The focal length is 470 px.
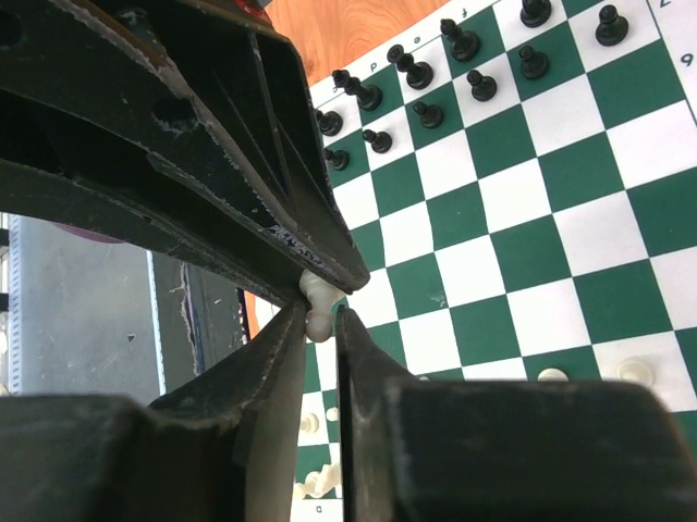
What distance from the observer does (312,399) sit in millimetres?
350

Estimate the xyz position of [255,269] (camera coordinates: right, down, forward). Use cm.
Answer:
(-2.8, 0.2, 14.0)

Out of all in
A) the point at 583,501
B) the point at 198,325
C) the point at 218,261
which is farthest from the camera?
the point at 198,325

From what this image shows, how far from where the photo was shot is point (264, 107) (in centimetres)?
12.7

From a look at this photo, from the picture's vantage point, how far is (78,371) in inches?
21.91

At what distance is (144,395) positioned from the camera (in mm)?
474

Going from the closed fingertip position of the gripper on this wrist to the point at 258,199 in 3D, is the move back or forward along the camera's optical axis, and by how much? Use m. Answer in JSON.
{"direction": "back", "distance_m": 0.035}

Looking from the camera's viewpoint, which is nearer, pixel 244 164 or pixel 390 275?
pixel 244 164

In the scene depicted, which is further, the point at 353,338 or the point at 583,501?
the point at 353,338

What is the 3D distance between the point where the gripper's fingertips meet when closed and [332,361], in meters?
0.202

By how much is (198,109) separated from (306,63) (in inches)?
13.18

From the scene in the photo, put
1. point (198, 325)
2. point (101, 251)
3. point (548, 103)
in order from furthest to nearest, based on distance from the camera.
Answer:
point (101, 251), point (198, 325), point (548, 103)

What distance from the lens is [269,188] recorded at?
0.125 m

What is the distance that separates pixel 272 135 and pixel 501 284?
0.635ft

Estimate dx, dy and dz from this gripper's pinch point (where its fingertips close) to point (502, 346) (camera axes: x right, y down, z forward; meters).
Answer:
(0.099, 0.033, 0.125)

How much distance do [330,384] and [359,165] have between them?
6.42 inches

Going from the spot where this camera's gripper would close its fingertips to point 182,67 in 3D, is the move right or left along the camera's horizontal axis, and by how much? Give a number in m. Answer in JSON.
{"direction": "left", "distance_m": 0.033}

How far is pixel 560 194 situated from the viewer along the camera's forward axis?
265 mm

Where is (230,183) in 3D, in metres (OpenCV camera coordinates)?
(-0.028, -0.018, 0.110)

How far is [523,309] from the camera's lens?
270mm

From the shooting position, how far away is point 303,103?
0.480 ft

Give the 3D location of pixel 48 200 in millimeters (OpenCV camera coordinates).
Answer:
(-69, -14, 105)

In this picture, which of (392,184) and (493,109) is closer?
(493,109)

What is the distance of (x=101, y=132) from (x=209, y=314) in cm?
34.1

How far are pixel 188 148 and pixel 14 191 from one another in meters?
0.040

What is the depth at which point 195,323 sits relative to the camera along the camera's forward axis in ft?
1.440

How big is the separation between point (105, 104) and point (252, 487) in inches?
2.83
